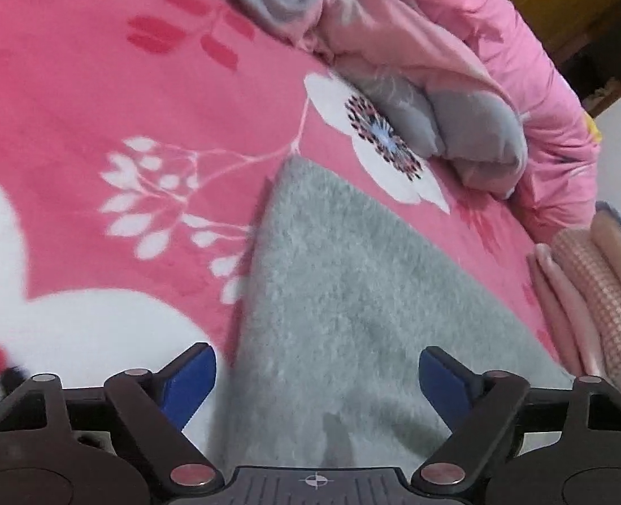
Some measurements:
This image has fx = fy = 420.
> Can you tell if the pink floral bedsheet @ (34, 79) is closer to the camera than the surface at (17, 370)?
no
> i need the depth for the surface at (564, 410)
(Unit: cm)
7.6 centimetres
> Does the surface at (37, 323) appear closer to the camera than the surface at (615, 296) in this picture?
yes
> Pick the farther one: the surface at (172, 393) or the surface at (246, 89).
the surface at (246, 89)
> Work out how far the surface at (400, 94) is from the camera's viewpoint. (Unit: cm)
53.7 centimetres
